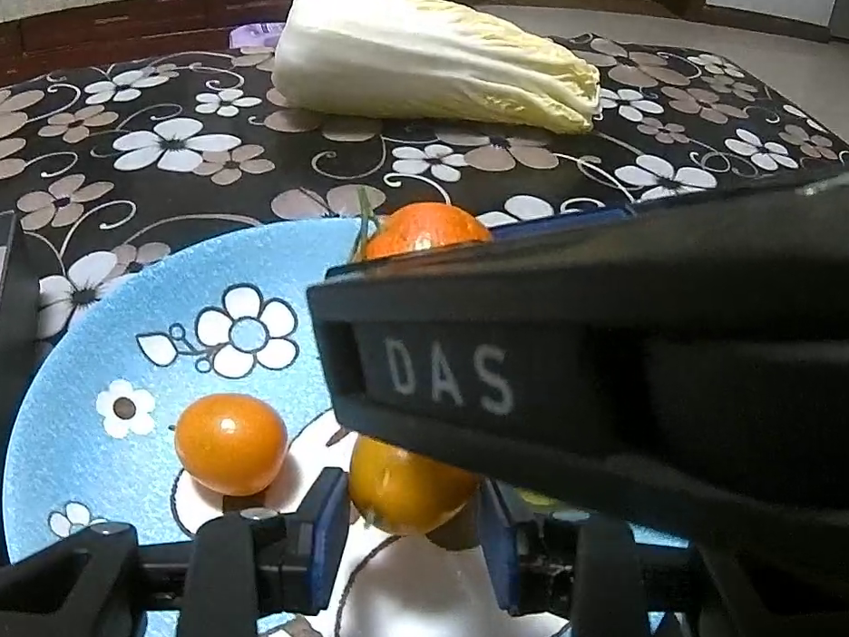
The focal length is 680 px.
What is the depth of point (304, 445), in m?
0.222
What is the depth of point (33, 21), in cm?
141.8
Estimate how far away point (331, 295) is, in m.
0.081
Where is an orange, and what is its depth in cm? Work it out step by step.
Pixel: (228, 438)
Endpoints: (231, 394), (231, 495)
Size in pixels = 495 - 394 = 101 px
Real size ~ 3.0 cm
Depth = focal length * real size / size in pixels = 680 * 3.0 / 101 = 20.2 cm
